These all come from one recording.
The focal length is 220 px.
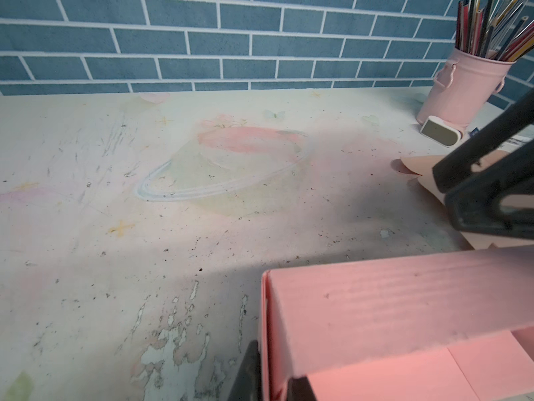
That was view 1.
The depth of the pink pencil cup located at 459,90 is 405 mm.
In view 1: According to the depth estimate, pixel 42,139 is 337 mm from the camera.
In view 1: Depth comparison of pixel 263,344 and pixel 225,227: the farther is pixel 225,227.
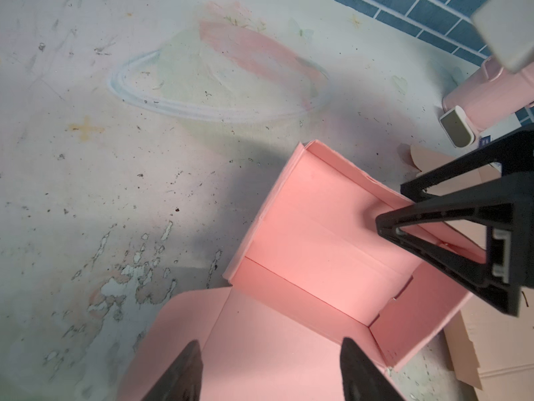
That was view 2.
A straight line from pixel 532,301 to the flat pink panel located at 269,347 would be 410 mm long.
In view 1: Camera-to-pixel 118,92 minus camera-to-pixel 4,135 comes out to 154 mm.
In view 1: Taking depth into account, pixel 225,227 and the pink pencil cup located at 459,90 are 462 mm apart.
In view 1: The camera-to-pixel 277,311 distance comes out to 76 mm.
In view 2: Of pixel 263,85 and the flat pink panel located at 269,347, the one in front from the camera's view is the flat pink panel located at 269,347.
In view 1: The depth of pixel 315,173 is 329 mm.
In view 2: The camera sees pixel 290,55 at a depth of 338 mm.
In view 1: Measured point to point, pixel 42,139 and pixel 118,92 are 199 mm apart.
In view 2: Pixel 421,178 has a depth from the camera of 177 mm.
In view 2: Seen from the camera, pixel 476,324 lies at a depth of 261 mm.
